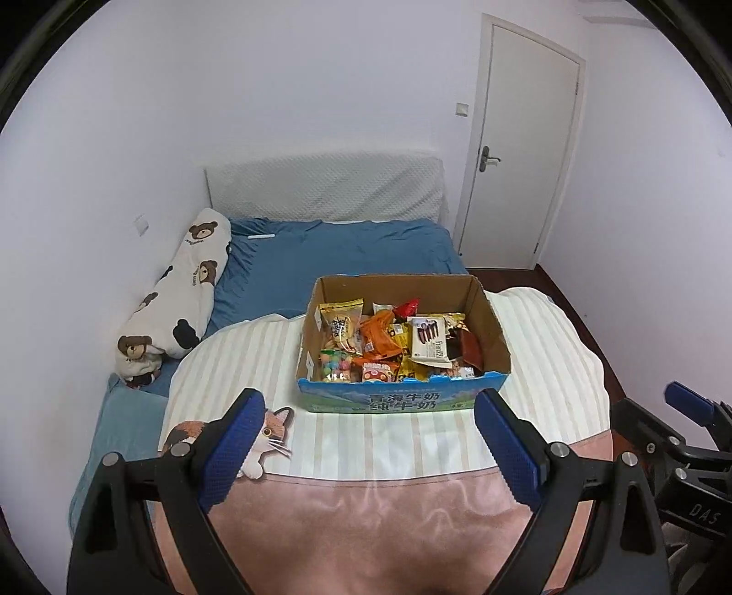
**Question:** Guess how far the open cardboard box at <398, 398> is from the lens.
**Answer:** 42.0 centimetres.

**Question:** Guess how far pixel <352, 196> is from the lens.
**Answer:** 165.8 centimetres.

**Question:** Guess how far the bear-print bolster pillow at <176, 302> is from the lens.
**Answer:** 96.9 centimetres.

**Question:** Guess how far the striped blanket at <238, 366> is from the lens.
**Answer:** 51.0 centimetres.

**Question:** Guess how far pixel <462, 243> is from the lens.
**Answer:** 202.1 centimetres.

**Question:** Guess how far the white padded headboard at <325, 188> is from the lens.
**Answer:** 162.0 centimetres.

